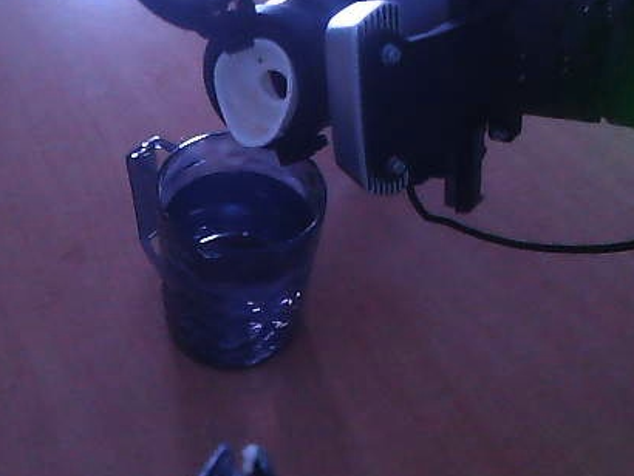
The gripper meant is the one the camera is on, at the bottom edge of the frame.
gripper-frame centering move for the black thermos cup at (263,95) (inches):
left 0.4; down 1.1
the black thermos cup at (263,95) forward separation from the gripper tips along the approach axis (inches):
8.4
